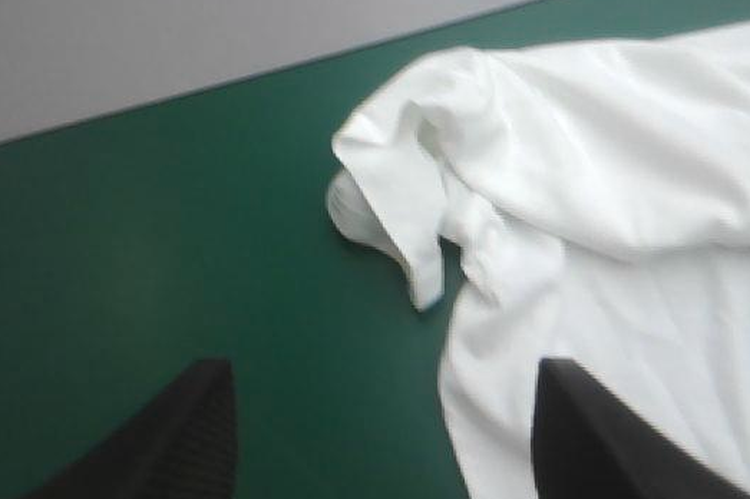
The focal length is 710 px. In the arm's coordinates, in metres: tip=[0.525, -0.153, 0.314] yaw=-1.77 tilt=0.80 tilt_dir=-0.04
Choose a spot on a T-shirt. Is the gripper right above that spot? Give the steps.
T-shirt: at (637, 195)
Spot straight below the gripper: (472, 491)
Gap right in the picture ~ 0.095 m
Gap up in the picture ~ 0.135 m
Picture right, in the arm's axes = (cos(yaw), sin(yaw)) = (cos(-1.77), sin(-1.77)) = (-0.198, -0.980)
Picture up, in the arm's axes = (-sin(yaw), cos(yaw)) = (0.980, -0.198)
Move = gap right * picture right + gap up * picture up = 0.095 * (-0.198, -0.980) + 0.135 * (0.980, -0.198) = (0.113, -0.120) m
New position = tip + move = (0.525, -0.153) + (0.113, -0.120) = (0.638, -0.273) m
Distance to move = sqrt(0.113**2 + (-0.120)**2) = 0.165 m
Lined up (within 0.02 m)? 0.165 >= 0.02, so no
